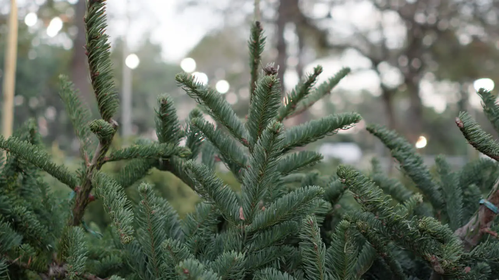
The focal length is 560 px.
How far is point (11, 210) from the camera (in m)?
0.88
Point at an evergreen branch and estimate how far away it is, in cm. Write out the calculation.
Position in the image: (403, 226)
Edges: (337, 172), (460, 265)
Size in pixels = sqrt((460 - 337)**2 + (265 - 172)**2) = 154 px
Real size ~ 21.5 cm
Depth = focal length * real size / size in pixels = 560 * 21.5 / 154 = 78.2 cm
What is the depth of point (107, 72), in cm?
80.6
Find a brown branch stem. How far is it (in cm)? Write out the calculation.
Position in the image: (87, 179)
Edges: (71, 224), (114, 120)
Size in pixels = sqrt((114 - 71)**2 + (224 - 120)**2) = 113 px
Real size ~ 17.4 cm
Depth = focal length * real size / size in pixels = 560 * 17.4 / 113 = 86.2 cm
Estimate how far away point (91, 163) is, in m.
0.86
